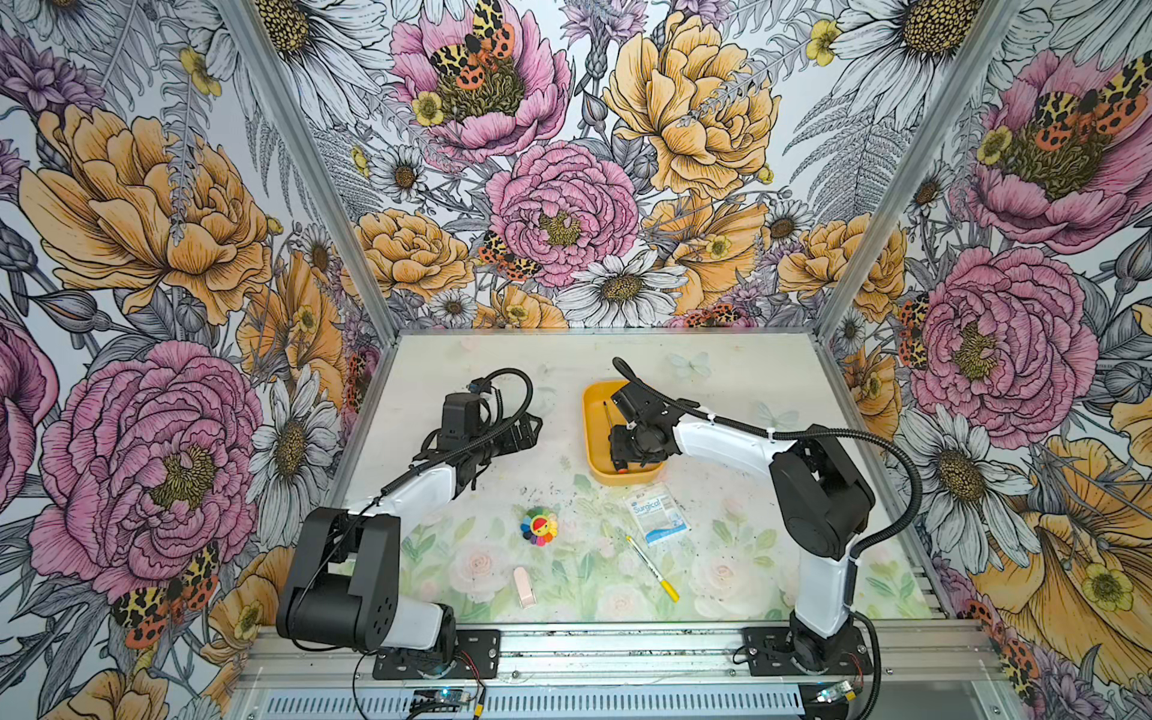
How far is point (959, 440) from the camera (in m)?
0.83
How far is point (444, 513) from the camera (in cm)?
89.6
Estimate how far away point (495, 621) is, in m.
0.79
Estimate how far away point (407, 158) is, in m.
0.92
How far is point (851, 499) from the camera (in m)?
0.53
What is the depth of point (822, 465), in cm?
56.8
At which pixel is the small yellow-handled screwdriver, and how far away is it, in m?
(669, 591), 0.815 m
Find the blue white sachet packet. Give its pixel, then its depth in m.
(658, 519), 0.905 m
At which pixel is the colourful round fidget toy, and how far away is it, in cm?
(539, 526), 88.0 cm
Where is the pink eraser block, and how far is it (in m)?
(521, 578), 0.805 m
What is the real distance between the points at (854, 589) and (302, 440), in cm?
97.1
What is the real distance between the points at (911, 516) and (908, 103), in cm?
79.0
